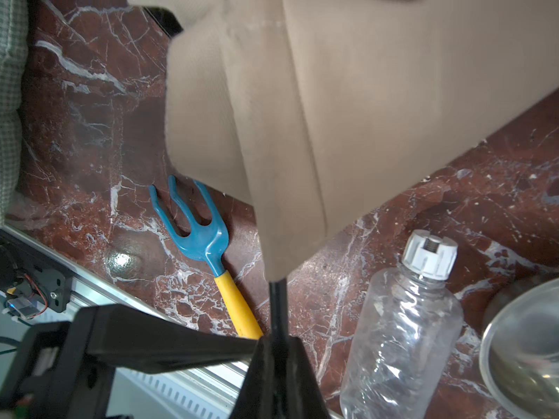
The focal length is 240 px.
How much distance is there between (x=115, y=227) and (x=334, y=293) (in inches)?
10.71

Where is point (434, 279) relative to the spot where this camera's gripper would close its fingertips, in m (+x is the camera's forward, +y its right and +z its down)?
(0.081, 0.115, -0.002)

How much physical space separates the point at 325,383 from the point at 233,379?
119 mm

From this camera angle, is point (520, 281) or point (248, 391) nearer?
point (248, 391)

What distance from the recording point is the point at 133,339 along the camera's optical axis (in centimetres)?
10.6

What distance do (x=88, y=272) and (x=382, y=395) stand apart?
14.73 inches

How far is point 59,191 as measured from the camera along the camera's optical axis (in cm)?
29.5

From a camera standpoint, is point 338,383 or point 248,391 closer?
point 248,391

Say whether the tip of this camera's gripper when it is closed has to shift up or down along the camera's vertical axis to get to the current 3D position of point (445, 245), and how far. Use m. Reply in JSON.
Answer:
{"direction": "up", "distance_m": 0.027}

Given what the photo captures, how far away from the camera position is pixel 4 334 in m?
0.40

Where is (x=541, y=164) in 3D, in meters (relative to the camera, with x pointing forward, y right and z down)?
(0.186, 0.206, -0.033)

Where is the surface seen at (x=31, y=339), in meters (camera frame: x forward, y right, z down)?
(0.099, -0.105, 0.052)

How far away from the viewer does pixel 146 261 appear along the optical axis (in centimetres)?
29.3

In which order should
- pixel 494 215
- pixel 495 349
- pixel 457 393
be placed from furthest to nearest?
pixel 457 393 → pixel 495 349 → pixel 494 215

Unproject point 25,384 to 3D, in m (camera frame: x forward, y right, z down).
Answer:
(0.092, -0.100, 0.065)

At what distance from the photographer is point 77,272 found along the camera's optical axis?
1.065ft

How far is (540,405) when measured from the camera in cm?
20.2

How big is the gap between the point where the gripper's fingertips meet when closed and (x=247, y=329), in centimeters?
18.4

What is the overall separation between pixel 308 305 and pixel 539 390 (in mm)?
211

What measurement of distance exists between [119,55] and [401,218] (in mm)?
312

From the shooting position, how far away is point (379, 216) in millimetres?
221

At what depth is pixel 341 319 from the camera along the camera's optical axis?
256 millimetres

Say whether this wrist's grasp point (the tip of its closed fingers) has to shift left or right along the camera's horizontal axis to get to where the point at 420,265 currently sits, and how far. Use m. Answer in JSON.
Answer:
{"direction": "right", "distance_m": 0.105}

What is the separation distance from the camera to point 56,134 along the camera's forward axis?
0.28 meters

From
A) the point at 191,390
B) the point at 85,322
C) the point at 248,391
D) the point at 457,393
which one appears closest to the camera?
the point at 248,391

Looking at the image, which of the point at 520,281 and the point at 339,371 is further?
the point at 339,371

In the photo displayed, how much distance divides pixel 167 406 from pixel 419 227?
16.33 inches
